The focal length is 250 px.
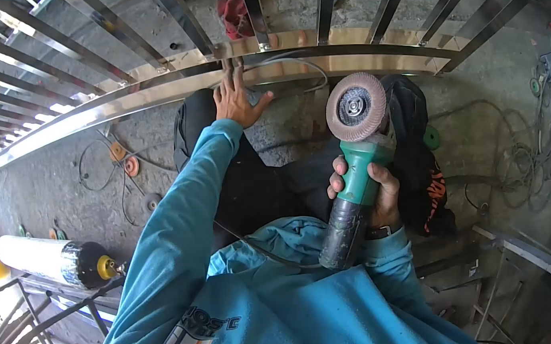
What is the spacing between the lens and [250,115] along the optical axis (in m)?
0.52

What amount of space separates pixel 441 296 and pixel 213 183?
1.02 meters

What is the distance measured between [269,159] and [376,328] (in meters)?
0.61

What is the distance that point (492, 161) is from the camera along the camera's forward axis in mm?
694

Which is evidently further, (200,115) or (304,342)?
(200,115)

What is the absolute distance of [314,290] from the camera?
32.2 centimetres

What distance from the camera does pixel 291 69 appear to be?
0.72 meters

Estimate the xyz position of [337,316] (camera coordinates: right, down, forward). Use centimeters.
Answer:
(7.8, 17.7, 25.7)

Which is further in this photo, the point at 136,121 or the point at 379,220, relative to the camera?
the point at 136,121

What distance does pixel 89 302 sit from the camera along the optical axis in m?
0.63

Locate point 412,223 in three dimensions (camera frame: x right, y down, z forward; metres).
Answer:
(0.433, 0.161, 0.678)

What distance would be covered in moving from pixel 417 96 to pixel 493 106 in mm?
616

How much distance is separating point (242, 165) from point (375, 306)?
14.86 inches

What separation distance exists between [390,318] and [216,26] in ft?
3.14

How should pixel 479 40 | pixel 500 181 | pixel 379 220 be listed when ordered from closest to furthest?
pixel 379 220 → pixel 479 40 → pixel 500 181

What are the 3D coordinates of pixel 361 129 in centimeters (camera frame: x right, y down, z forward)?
(11.0, -5.4, 29.7)

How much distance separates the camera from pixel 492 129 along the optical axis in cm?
68.4

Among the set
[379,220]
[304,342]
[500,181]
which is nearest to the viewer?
[304,342]

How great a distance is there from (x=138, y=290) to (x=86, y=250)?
2.666ft

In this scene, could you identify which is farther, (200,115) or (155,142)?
(155,142)

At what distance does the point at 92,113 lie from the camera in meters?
1.46

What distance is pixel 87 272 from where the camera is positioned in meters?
0.74

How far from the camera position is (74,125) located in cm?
145.0
